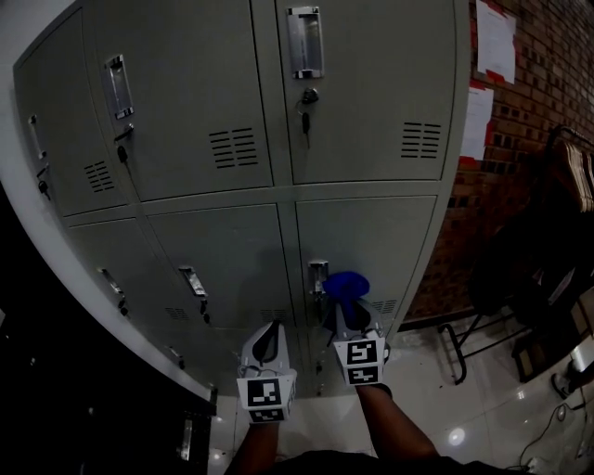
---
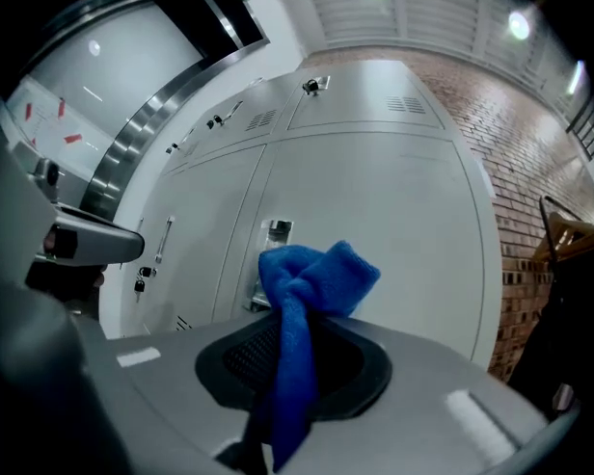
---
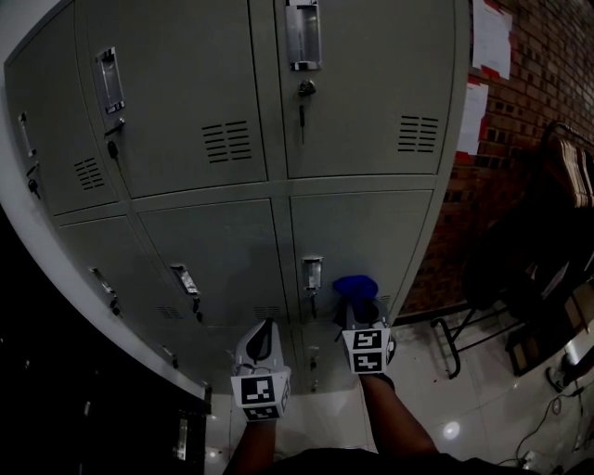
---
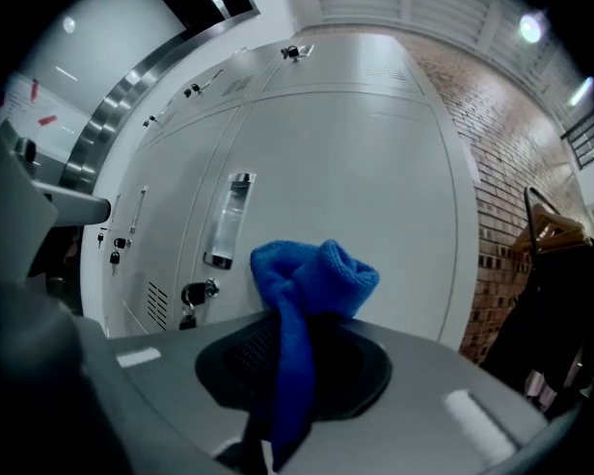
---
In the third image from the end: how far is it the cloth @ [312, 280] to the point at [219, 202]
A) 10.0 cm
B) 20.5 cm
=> B
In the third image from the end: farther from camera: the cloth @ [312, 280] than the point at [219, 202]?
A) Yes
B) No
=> B
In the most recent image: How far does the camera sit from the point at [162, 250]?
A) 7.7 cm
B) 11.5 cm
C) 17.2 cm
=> C
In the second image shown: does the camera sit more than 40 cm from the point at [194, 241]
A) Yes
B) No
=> B
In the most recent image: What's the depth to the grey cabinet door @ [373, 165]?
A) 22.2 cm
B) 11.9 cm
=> B
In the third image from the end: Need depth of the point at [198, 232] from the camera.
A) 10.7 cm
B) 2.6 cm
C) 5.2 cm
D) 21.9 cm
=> D
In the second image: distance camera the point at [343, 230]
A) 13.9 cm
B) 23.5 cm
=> A
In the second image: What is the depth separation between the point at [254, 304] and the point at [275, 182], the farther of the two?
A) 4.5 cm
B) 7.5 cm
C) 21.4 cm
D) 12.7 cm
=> A
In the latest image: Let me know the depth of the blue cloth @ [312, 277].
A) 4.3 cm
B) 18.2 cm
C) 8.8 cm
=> C
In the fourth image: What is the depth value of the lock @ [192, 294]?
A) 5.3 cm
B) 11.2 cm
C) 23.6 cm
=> B
